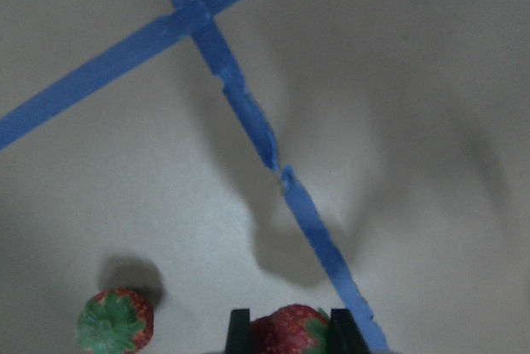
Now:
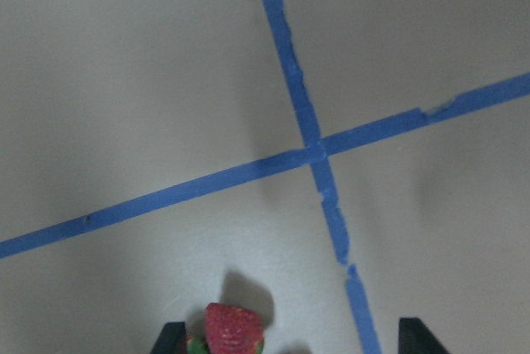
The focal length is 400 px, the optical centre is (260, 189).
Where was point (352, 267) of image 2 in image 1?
[282, 168]
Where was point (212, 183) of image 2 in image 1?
[68, 92]
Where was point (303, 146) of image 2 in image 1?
[172, 9]
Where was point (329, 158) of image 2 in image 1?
[216, 19]
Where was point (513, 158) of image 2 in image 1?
out of view
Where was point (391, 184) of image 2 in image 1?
[312, 41]
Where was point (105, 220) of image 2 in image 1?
out of view
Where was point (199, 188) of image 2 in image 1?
[53, 103]
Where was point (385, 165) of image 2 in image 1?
[298, 13]
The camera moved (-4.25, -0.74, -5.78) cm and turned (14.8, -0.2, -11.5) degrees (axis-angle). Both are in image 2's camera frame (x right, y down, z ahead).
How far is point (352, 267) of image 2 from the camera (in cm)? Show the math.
In image 1: (282, 168)
Lens distortion: small
With the camera's turn undone = (282, 168) rotated by (-14.8, 0.2, 11.5) degrees = (277, 277)
Disparity in x = 277 − 352 = -75 px
Pixels from centre = 277 − 260 = 17 px
Depth = (focal length × move right − pixels from centre × move ahead) / disparity = (400 × (-4.25) − 17 × (-5.78)) / (-75) = (-1700 − (-98.26)) / (-75) = -1601.74 / (-75) = 21.4 cm
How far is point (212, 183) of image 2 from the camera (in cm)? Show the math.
In image 1: (68, 92)
Lens distortion: small
With the camera's turn undone = (68, 92) rotated by (-14.8, 0.2, 11.5) degrees = (89, 162)
Disparity in x = 89 − 212 = -123 px
Pixels from centre = 89 − 260 = -171 px
Depth = (focal length × move right − pixels from centre × move ahead) / disparity = (400 × (-4.25) − (-171) × (-5.78)) / (-123) = (-1700 − 988.38) / (-123) = -2688.38 / (-123) = 21.9 cm
